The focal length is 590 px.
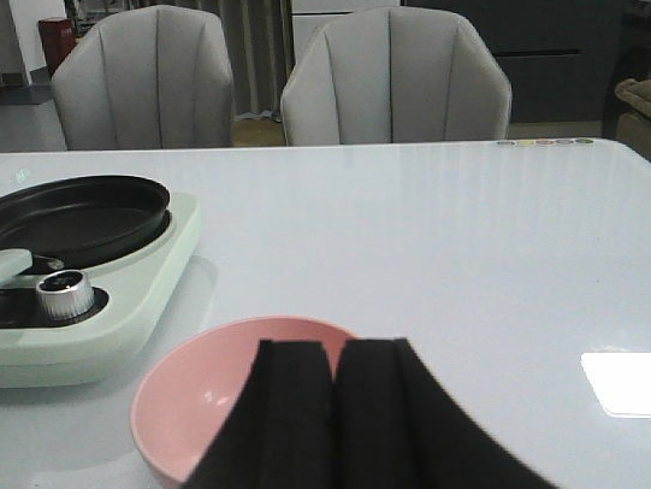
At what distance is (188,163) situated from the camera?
2.833 feet

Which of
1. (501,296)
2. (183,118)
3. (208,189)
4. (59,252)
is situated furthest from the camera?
(183,118)

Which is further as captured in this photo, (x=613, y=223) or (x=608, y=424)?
(x=613, y=223)

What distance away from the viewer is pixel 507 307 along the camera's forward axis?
1.597 feet

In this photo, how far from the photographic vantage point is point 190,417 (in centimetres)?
34.3

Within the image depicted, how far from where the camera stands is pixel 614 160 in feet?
2.624

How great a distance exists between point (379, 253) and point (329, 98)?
765mm

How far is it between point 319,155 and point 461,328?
0.465 metres

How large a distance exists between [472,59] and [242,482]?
4.079ft

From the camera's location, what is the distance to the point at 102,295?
1.338 feet

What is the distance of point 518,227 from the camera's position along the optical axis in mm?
624

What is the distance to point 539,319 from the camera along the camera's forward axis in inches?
18.52

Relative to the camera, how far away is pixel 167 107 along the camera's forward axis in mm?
1600

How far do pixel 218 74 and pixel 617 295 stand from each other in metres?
1.183

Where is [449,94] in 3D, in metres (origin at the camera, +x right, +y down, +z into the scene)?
(0.265, -0.320, 1.260)

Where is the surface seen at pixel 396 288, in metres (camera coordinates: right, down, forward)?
(0.062, 0.039, 0.522)

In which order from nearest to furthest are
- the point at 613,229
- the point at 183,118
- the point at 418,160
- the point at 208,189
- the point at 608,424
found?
the point at 608,424 → the point at 613,229 → the point at 208,189 → the point at 418,160 → the point at 183,118

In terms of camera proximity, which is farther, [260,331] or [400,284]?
[400,284]

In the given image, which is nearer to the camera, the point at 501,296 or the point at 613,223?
the point at 501,296

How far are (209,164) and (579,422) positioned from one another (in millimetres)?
623

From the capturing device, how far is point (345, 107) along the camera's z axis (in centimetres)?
129.4

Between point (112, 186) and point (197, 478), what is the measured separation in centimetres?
53.6

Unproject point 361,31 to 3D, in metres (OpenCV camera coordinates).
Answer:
(0.079, -0.465, 1.287)
